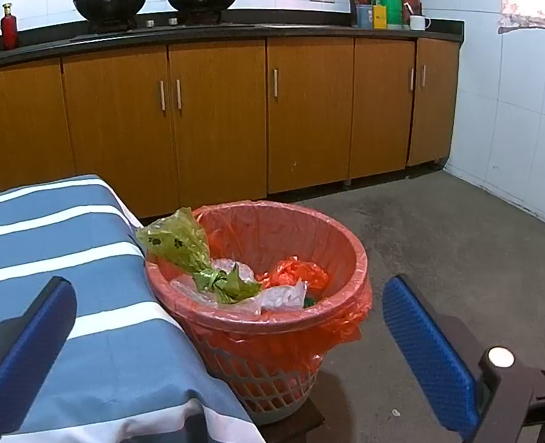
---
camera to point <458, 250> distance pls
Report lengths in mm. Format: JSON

{"estimate_mm": 1324}

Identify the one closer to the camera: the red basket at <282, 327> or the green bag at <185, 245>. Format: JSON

{"estimate": "red basket"}

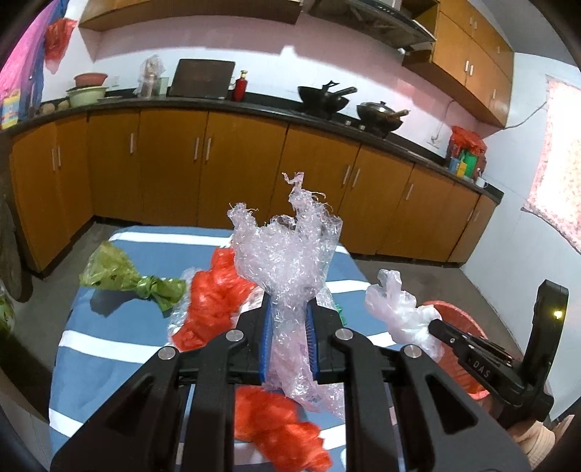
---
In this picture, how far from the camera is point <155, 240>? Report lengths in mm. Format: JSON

{"estimate_mm": 400}

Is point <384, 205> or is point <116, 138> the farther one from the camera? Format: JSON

{"estimate": "point <384, 205>"}

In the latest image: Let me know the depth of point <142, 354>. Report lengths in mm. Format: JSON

{"estimate_mm": 210}

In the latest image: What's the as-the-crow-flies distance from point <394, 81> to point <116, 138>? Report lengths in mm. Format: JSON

{"estimate_mm": 1919}

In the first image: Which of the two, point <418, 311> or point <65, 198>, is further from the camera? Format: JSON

{"estimate": "point <65, 198>"}

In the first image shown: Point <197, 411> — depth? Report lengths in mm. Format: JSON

{"estimate_mm": 294}

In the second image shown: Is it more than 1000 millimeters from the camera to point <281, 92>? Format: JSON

{"estimate": true}

